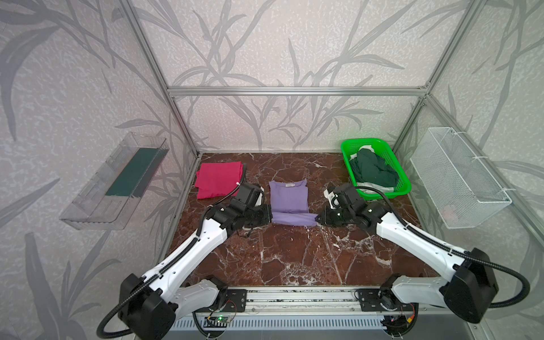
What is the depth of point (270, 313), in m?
0.73
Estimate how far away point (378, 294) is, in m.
0.75
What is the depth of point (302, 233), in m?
0.92
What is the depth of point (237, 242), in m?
0.90
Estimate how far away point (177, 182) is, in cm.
109.3
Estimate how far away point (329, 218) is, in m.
0.71
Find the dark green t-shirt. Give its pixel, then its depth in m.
(367, 164), 1.024 m
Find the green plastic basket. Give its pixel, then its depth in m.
(404, 188), 1.002 m
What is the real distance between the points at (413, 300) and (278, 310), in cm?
43.5
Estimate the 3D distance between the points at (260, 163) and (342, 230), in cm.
57.5
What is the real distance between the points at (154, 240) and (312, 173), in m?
0.81
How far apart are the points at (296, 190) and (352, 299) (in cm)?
51.3
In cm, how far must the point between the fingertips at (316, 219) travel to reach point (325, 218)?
10.9
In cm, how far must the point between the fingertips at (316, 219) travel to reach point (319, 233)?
15.2
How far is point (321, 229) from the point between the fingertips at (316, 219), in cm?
15.5
